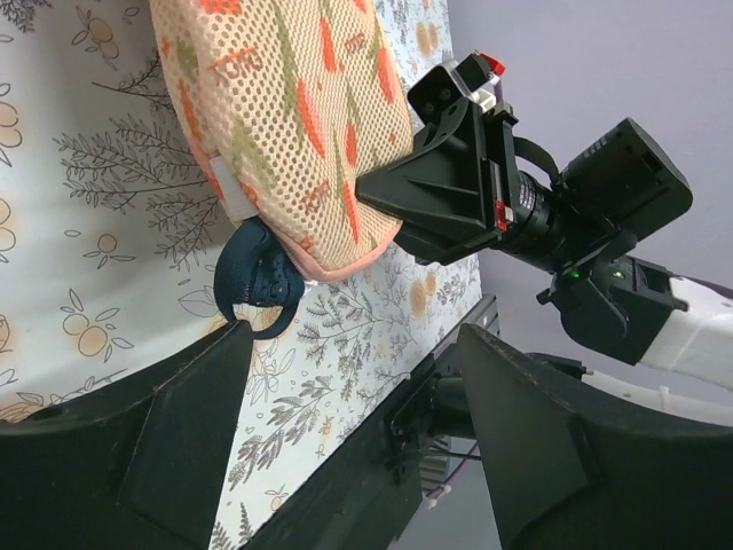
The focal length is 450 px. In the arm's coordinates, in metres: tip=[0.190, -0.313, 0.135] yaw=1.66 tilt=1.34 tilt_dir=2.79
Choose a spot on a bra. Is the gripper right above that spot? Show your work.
Bra: pixel (259, 282)
Going straight down, the gripper lands at: (137, 340)
Gap right in the image ≈ -0.001 m
Gap up in the image ≈ 0.020 m
Image right, in the arm's axes = (cos(yaw), sin(yaw)) = (cos(1.66), sin(1.66)) = (-0.089, 0.996)
Image up, in the arm's axes = (-sin(yaw), cos(yaw)) = (-0.996, -0.089)
Move = gap right · image right + gap up · image up = -0.001 · (-0.089, 0.996) + 0.020 · (-0.996, -0.089) = (-0.020, -0.003) m
New position = tip + move = (0.190, -0.313) + (-0.020, -0.003) = (0.170, -0.316) m
Length of the move = √((-0.020)² + (-0.003)²) = 0.02022 m
Lined up (within 0.02 m)? 0.02022 ≥ 0.02, so no
